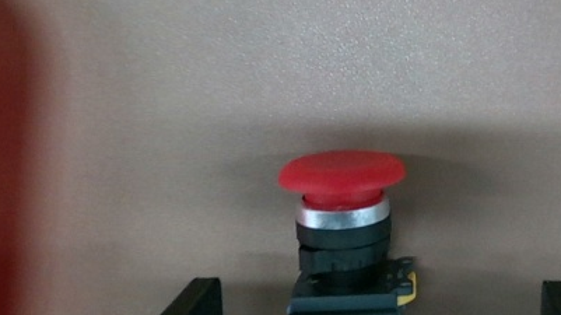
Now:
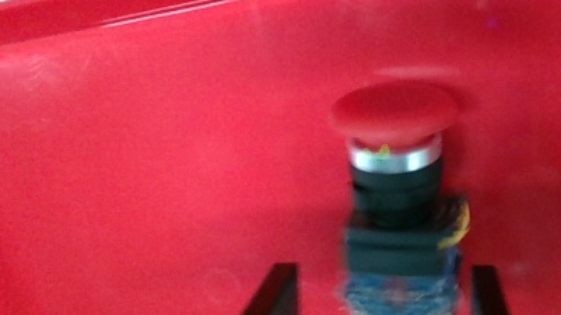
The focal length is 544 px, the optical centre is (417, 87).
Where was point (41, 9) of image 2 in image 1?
out of view
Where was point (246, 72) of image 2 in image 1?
out of view
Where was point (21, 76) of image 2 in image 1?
out of view
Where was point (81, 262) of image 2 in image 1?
out of view
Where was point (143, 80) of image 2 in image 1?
out of view
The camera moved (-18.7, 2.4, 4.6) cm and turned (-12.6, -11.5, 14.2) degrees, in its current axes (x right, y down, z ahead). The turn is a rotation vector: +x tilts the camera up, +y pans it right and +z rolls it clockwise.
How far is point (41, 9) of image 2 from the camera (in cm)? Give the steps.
Match in image 1: out of view, so can't triangulate
Depth by eye ≈ 17.1 cm
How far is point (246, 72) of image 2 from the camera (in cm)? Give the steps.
Match in image 1: out of view, so can't triangulate
Depth by eye ≈ 18.9 cm
